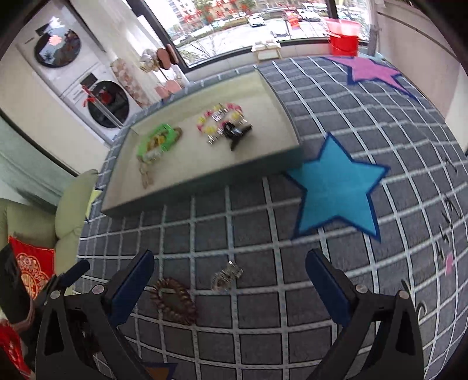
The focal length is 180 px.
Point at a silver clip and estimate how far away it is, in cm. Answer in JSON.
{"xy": [225, 275], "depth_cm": 15.5}
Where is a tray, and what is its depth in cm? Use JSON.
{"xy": [204, 178], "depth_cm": 18.0}
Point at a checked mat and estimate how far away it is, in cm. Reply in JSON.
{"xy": [263, 222], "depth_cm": 16.8}
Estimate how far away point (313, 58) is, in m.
0.273
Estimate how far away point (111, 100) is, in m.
1.177
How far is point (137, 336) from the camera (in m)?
0.151
